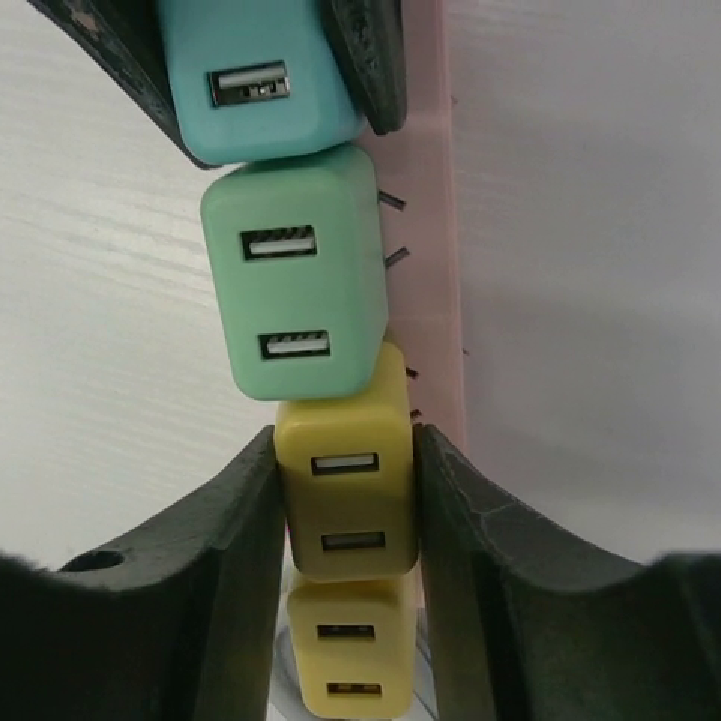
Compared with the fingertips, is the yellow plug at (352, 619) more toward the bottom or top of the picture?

The yellow plug at (352, 619) is nearer the bottom of the picture than the fingertips.

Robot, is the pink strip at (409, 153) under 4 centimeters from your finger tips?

Nope

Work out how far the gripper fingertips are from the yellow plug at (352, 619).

The yellow plug at (352, 619) is 0.040 meters away.

